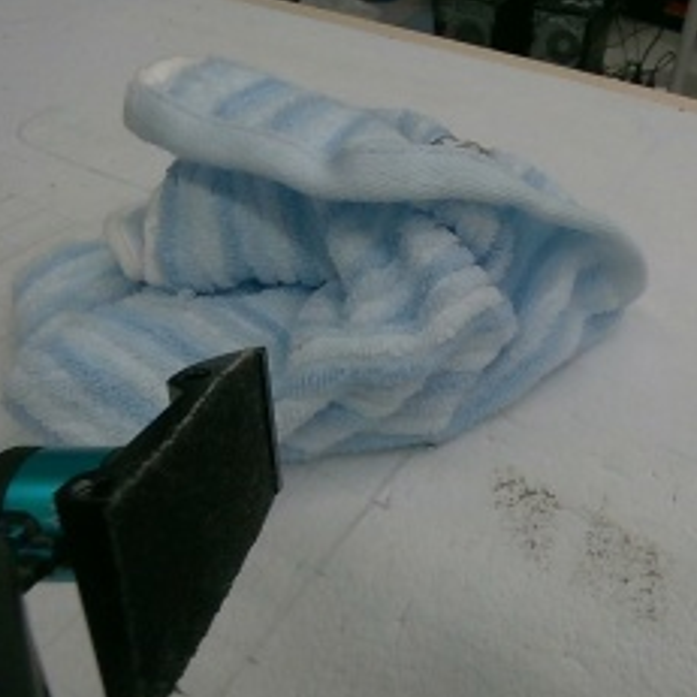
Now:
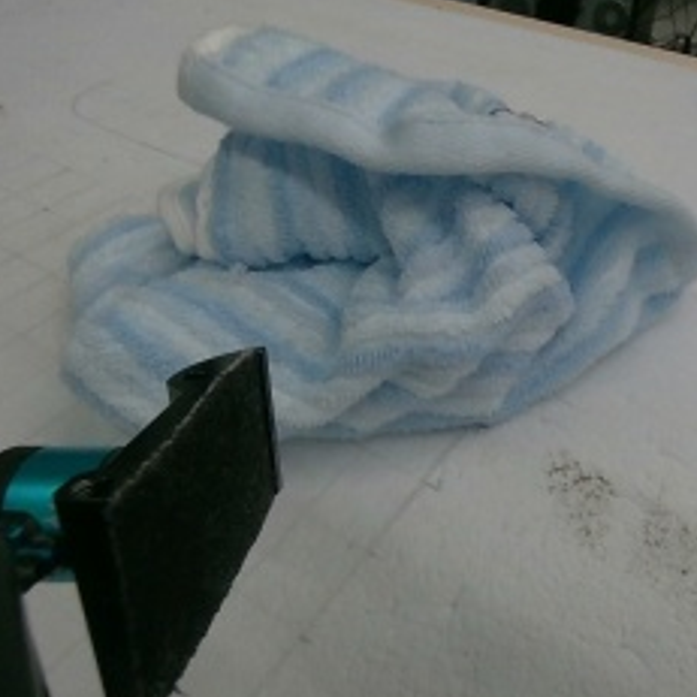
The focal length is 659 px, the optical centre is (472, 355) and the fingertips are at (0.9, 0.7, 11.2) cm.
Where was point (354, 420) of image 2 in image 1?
[302, 441]
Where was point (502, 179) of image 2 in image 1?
[444, 205]
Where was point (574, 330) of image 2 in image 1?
[518, 349]
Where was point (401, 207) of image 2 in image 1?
[346, 232]
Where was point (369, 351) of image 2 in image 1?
[315, 373]
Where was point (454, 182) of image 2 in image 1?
[397, 208]
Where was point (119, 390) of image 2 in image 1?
[63, 417]
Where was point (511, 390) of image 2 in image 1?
[457, 409]
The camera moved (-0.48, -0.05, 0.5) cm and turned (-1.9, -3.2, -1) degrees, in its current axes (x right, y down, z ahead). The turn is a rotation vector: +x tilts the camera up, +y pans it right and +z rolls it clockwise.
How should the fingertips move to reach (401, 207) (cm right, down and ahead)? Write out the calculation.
Match in image 1: (346, 232)
Lens distortion: small
Corrected for the turn = (346, 232) rotated by (1.9, 3.2, 1) degrees = (385, 209)
Parallax in x = 385 - 401 = -16 px
Pixels from centre = 385 - 472 = -87 px
Depth = (focal length × move right - pixels from centre × move ahead) / parallax = (659 × (-0.48) - (-87) × 0.5) / (-16) = (-316.32 - (-43.5)) / (-16) = -272.82 / (-16) = 17.1 cm
Right of the camera = (x - centre x) × depth / focal length = (401 - 472) × 17.1 / 659 = -1.8 cm
Down from the camera = (y - centre y) × depth / focal length = (207 - 355) × 17.1 / 659 = -3.8 cm
From the fingertips = (right, down, depth) - fingertips = (-1.8, -3.8, 17.1) - (0.9, 0.7, 11.2) = (-2.7, -4.5, 5.9) cm
If I closed now, would that point be between the fingertips? no
